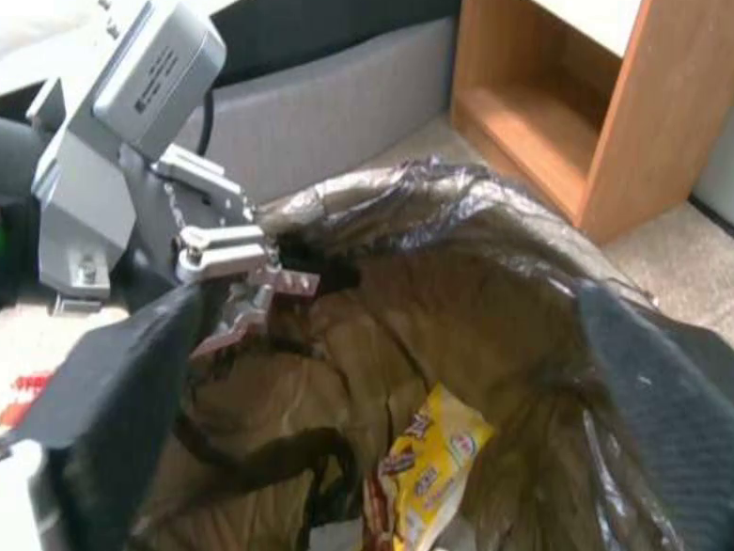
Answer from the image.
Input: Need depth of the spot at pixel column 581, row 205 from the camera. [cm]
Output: about 82.0 cm
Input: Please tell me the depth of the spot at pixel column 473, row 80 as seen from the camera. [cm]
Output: about 108.2 cm
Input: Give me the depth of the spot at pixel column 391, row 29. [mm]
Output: about 938 mm
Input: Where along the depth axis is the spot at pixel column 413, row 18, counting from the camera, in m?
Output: about 0.952 m
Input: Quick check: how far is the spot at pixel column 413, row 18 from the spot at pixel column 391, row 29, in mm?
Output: about 54 mm
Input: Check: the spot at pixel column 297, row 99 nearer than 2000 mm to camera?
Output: yes
